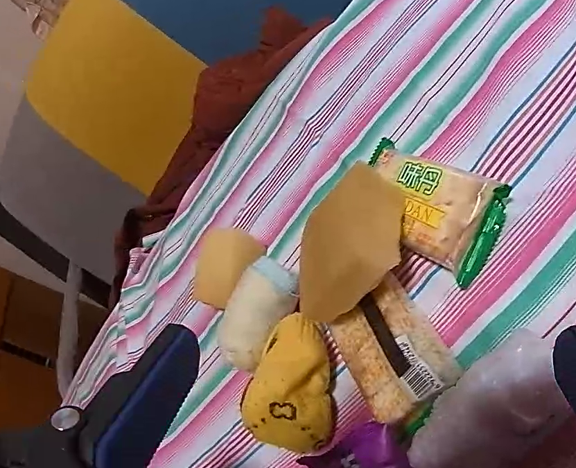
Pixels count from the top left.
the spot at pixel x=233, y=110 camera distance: 49 cm.
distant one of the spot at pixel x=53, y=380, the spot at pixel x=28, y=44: The spot at pixel x=53, y=380.
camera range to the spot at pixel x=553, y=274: 17 cm.
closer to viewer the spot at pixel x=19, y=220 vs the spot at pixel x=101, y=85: The spot at pixel x=101, y=85.
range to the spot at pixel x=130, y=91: 93 cm.
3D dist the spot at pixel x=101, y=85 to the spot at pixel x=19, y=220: 56 cm.
